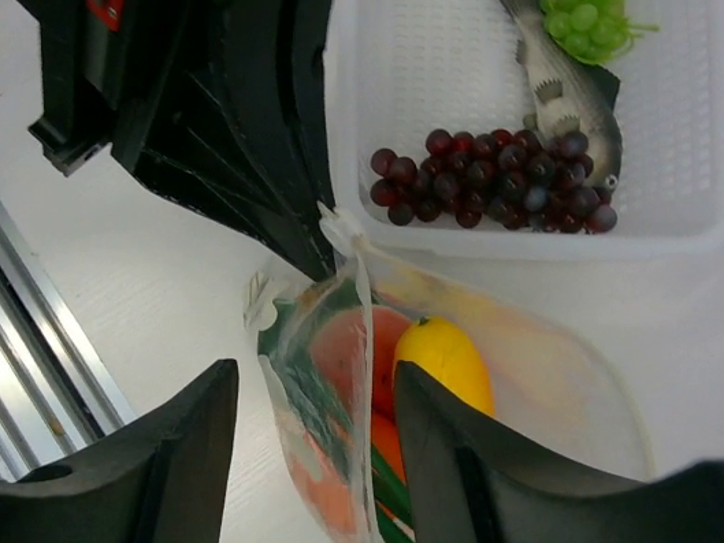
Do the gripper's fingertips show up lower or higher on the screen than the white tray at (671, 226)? lower
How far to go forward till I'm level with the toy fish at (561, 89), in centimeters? 30.8 centimeters
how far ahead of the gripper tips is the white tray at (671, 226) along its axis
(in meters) 0.197 meters
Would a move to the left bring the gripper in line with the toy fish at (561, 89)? nope
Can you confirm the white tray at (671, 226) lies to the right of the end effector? yep
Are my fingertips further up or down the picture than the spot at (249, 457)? up
